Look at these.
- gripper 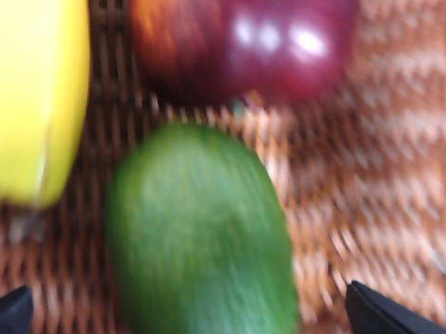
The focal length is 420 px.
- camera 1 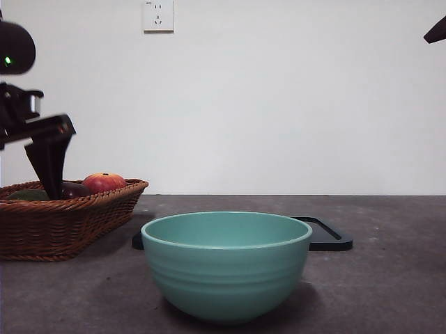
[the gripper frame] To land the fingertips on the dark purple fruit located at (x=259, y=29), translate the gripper 0.6 in right, 2.8 in up and 0.1 in forward.
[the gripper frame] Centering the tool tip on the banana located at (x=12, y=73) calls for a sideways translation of 1.8 in left.
